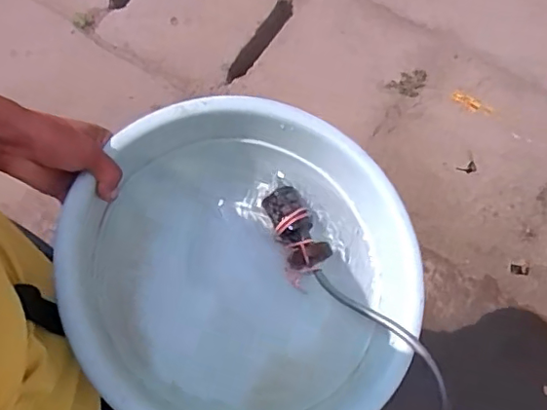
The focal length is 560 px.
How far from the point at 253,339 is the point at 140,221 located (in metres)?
0.194

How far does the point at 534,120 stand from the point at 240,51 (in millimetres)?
904

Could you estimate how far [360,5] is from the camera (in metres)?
1.743

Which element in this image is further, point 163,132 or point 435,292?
point 435,292

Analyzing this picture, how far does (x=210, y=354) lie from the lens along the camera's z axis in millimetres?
658

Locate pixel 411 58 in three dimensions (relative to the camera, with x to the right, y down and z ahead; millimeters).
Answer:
(423, -447, 1678)

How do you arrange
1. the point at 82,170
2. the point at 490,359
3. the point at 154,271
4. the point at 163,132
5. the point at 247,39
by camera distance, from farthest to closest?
the point at 247,39 > the point at 490,359 > the point at 154,271 > the point at 163,132 > the point at 82,170

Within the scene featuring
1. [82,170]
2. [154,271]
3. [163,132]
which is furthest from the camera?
[154,271]

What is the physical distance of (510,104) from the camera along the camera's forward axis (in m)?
1.621

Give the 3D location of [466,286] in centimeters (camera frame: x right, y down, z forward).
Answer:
(50.4, 21.3, 145.0)

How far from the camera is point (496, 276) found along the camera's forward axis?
146.0 cm

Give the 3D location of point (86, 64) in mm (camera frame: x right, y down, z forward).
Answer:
(-559, -420, 1656)

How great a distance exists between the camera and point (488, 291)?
145.2 centimetres

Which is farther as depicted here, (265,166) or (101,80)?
(101,80)

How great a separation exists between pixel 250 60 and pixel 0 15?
0.783 metres

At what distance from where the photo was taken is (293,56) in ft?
5.532

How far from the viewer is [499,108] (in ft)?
5.323

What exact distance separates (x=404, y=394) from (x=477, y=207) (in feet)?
1.743

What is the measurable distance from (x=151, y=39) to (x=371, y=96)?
2.273 feet

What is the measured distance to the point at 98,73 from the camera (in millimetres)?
1646

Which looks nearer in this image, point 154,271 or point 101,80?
point 154,271

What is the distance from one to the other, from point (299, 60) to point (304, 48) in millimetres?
45

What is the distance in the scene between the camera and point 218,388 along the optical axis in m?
0.638
